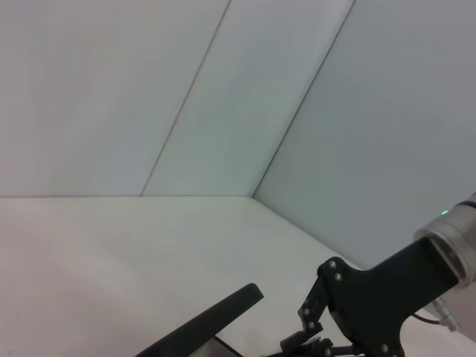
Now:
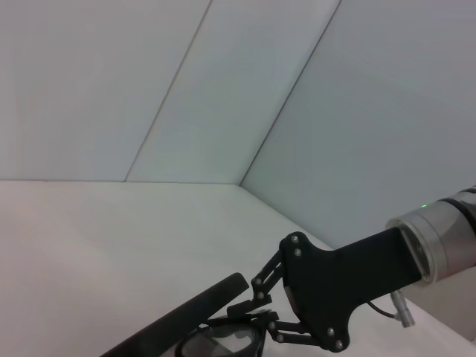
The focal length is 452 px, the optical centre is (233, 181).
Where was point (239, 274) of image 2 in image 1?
[253, 284]
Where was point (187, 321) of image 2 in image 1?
[207, 328]
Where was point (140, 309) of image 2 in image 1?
[160, 319]
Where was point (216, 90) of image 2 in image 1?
[227, 105]
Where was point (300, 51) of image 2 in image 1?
[309, 65]
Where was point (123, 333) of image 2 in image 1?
[145, 342]
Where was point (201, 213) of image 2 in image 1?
[215, 225]
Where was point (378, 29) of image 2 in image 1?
[385, 41]
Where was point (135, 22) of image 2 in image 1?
[150, 44]
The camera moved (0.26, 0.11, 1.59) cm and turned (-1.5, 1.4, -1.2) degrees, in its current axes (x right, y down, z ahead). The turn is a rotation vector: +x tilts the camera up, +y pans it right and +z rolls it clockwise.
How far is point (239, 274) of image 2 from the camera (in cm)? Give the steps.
Match in image 1: (253, 284)
Lens distortion: small
Without the rotation = (253, 284) rotated by (1.5, -1.4, 1.2) degrees = (240, 272)
Disparity in y = 272 - 274 = -2 px, too small to triangulate
Depth ≈ 37.1 cm
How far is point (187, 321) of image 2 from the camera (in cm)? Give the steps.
Match in image 1: (207, 328)
Lens distortion: small
Without the rotation = (207, 328) rotated by (1.5, -1.4, 1.2) degrees = (193, 315)
Disparity in x = 193 - 187 = 6 px, too small to triangulate
Depth ≈ 27.4 cm
